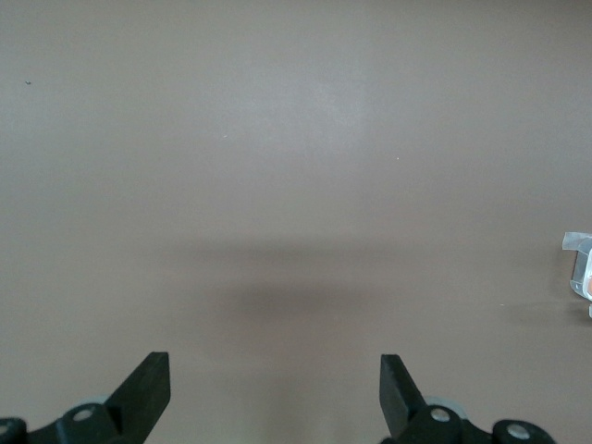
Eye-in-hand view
**Question:** What distance is there between the spot at pixel (337, 373) and the spot at pixel (105, 15)? I need it in cm.
**Answer:** Around 68.9 cm.

**Question:** What's the depth to the spot at pixel (475, 218)? I need it in cm.
**Answer:** Around 58.5 cm.

**Question:** how far away is the spot at pixel (450, 19) from the camera in this shot
I need it in cm.
**Answer:** Around 54.0 cm.

**Question:** Tell me the distance between the spot at pixel (307, 70) and the spot at pixel (450, 19). I need it in cm.
**Answer:** Around 23.0 cm.

**Question:** The spot at pixel (105, 15) — depth? I need it in cm.
**Answer:** Around 54.2 cm.

**Question:** Under 100 cm from the camera, the spot at pixel (307, 70)? (yes/no)
**Answer:** Yes.

